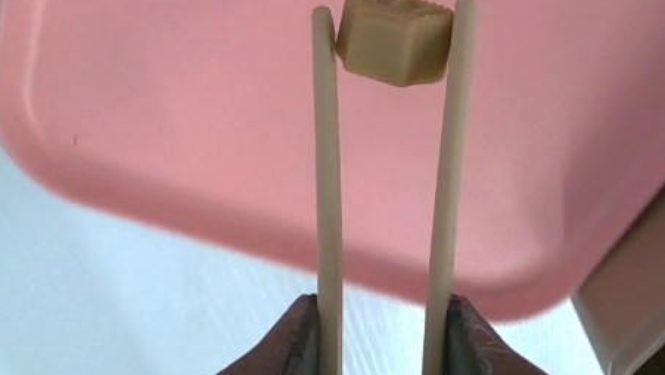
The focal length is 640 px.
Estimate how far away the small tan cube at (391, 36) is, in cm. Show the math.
Actual span ≈ 2.2 cm
Edges: (339, 26), (449, 48)
Span in the image = √((449 - 339)² + (48 - 26)²) = 112 px
Depth = focal length × actual span / span in the image = 640 × 2.2 / 112 = 12.6 cm
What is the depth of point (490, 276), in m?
0.27
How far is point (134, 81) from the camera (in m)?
0.20
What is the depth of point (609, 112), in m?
0.23
